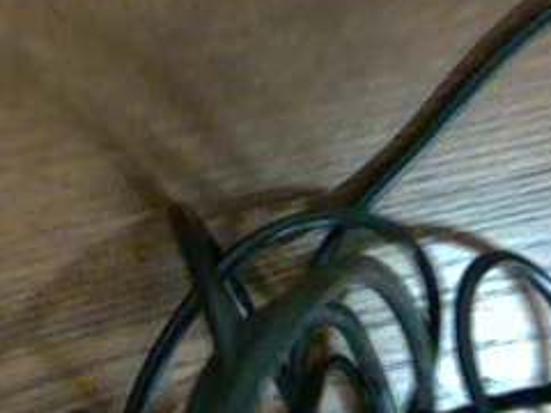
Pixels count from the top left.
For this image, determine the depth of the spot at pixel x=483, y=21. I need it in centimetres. Roughly 15.1 cm from the viewpoint.
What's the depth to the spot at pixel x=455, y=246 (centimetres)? 15.9 cm from the camera.
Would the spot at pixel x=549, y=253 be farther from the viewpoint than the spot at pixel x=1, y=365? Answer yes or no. yes
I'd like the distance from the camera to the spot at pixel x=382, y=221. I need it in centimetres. Estimated at 15.0 cm.
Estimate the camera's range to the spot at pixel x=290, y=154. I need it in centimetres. Estimated at 14.0 cm.
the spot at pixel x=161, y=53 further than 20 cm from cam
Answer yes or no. no
